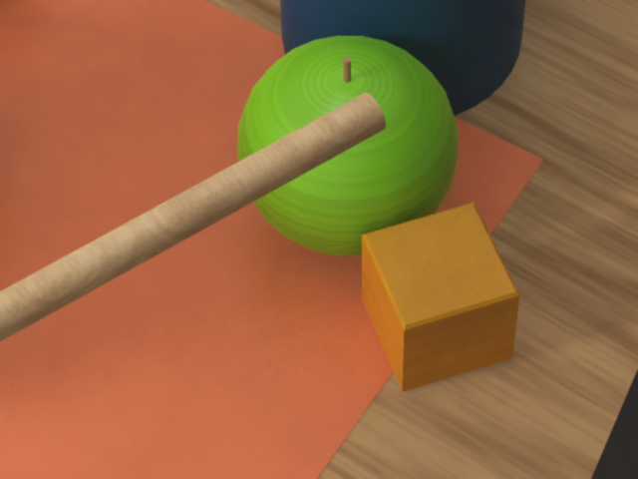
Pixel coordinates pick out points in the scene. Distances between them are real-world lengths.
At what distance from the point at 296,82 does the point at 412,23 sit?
0.176ft

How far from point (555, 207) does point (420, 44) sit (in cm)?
7.5

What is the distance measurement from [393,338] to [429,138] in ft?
0.217

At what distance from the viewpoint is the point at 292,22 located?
0.732 metres

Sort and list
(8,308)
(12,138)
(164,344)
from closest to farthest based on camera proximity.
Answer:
(8,308)
(164,344)
(12,138)

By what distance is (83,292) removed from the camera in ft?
1.519

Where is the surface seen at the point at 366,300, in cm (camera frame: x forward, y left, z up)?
(68.8, -1.6, -2.1)

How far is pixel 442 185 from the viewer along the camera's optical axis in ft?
2.214

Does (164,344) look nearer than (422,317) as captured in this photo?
No

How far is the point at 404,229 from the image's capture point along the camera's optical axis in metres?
0.664

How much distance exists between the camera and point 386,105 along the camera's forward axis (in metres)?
0.659

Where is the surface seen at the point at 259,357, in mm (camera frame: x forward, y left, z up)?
(683, 20, -40)

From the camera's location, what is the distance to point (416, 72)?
67.3 cm

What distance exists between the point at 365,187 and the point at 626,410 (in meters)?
0.111

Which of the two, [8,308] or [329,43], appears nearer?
[8,308]

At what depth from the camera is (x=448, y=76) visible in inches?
28.42

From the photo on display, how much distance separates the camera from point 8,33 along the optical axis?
0.769 meters

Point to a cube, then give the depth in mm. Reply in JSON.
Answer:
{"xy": [439, 296], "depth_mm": 648}
